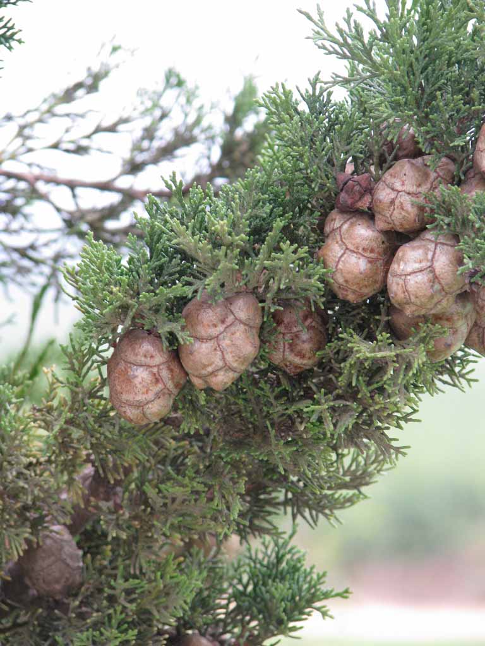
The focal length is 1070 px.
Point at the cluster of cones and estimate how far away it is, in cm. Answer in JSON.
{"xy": [209, 353], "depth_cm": 32.5}
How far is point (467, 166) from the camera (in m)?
0.32
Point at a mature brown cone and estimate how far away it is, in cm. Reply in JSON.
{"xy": [220, 339], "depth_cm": 32.5}
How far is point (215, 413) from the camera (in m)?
0.37
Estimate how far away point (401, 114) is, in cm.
31.8
